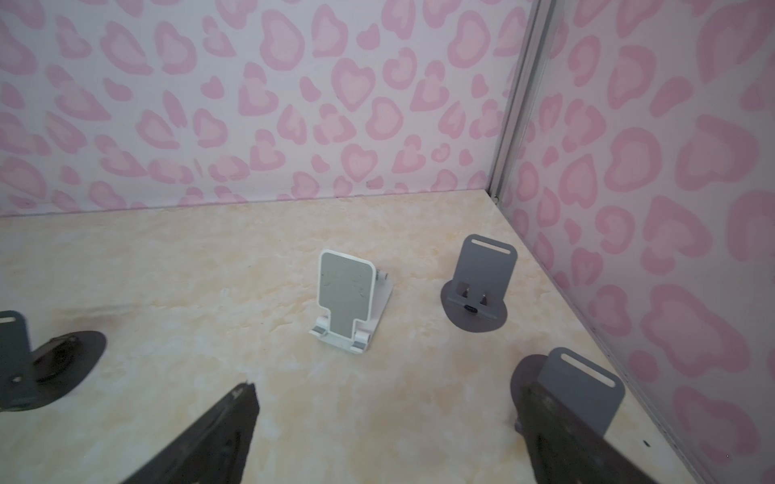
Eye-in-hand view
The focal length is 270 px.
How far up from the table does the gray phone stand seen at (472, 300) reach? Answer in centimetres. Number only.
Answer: 9.4
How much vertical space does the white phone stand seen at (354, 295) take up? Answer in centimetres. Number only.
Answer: 9.4
